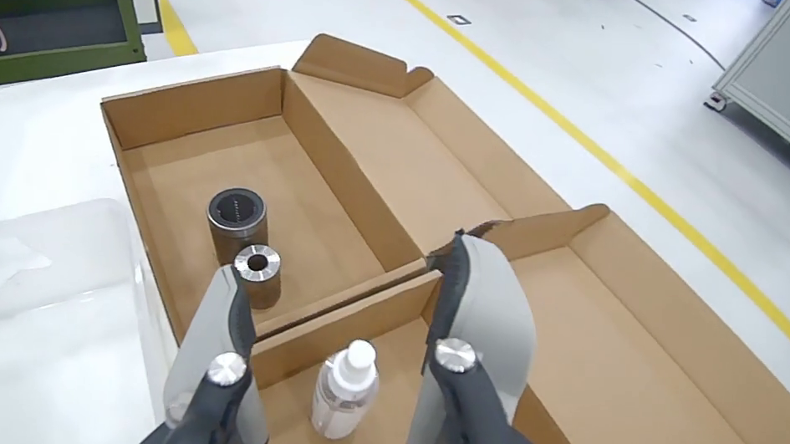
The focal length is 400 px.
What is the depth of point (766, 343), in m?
1.188
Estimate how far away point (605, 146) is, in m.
1.657
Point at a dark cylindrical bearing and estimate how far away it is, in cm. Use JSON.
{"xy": [235, 211], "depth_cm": 36.5}
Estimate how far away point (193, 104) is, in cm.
46.2
